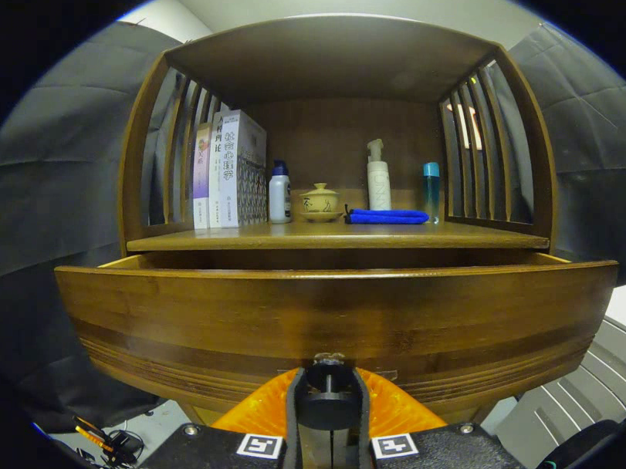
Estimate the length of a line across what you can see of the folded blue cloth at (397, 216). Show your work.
Actual span ≈ 13.9 cm
Edge pixels: (346, 216), (428, 216)
Span in pixels = 428 - 346 = 82 px
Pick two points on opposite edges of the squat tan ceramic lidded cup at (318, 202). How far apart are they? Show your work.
Actual span ≈ 7.1 cm
Edge pixels: (301, 202), (339, 202)
Span in pixels = 339 - 301 = 38 px
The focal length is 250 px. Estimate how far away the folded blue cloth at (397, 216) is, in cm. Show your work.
Depth = focal length * actual span / span in pixels = 250 * 13.9 / 82 = 42.4 cm
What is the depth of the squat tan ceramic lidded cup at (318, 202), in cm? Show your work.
Depth = focal length * actual span / span in pixels = 250 * 7.1 / 38 = 46.7 cm
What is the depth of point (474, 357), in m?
0.141
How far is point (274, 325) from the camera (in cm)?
13.9
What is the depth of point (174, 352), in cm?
14.7
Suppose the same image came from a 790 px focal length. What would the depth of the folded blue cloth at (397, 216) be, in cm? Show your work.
Depth = focal length * actual span / span in pixels = 790 * 13.9 / 82 = 133.9 cm
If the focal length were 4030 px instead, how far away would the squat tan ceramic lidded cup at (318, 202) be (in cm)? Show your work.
Depth = focal length * actual span / span in pixels = 4030 * 7.1 / 38 = 753.0 cm
